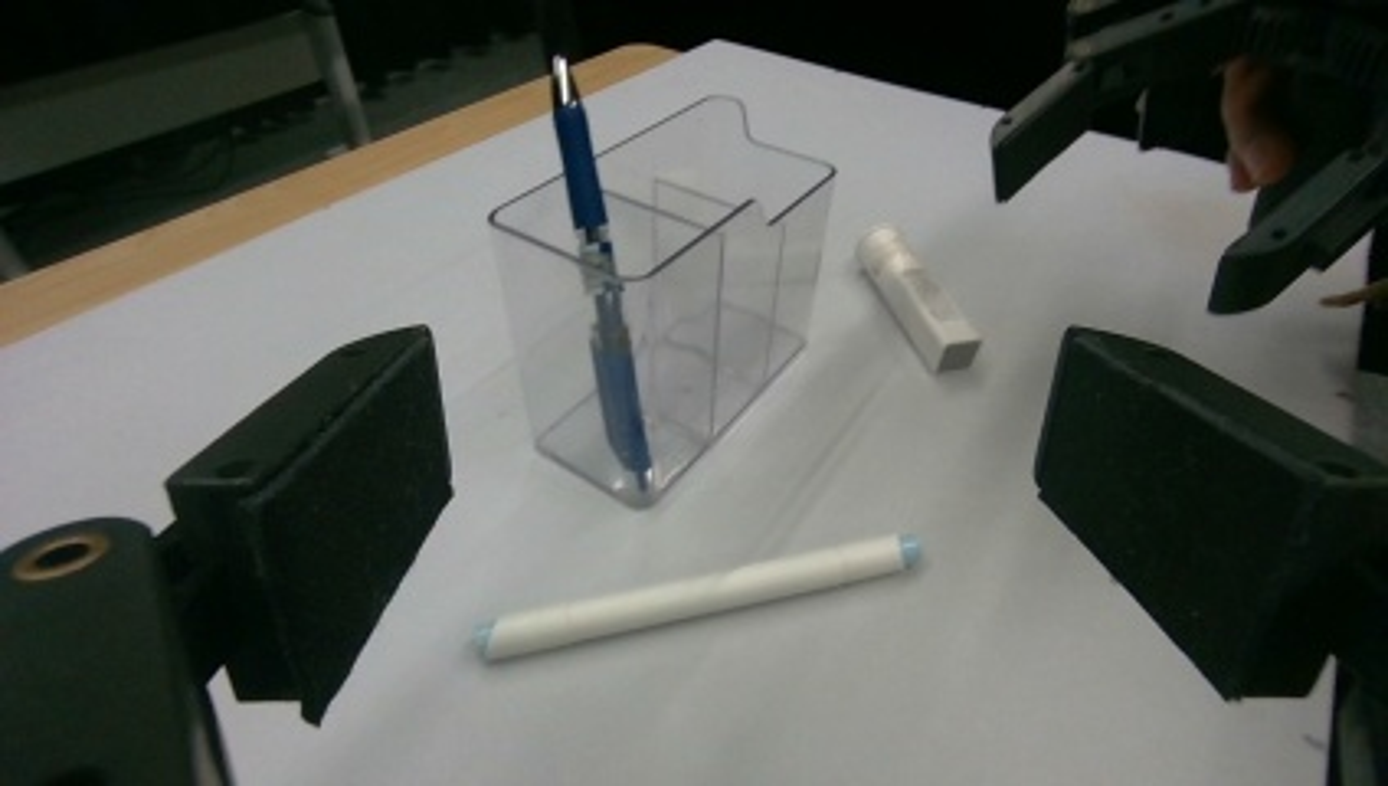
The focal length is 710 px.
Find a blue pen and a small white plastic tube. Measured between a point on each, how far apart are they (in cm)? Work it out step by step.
Blue pen: pixel (613, 368), depth ≈ 22.2 cm
Small white plastic tube: pixel (558, 627), depth ≈ 22.0 cm
Offset in the image plane ≈ 8.2 cm
Depth offset = 22.2 − 22.0 = 0.2 cm
Total distance = √(offset in the image plane² + depth offset²) = √(8.2² + 0.2²) = 8.2 cm
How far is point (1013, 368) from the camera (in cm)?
32.6
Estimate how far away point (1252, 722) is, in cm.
21.2
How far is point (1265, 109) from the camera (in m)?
0.233
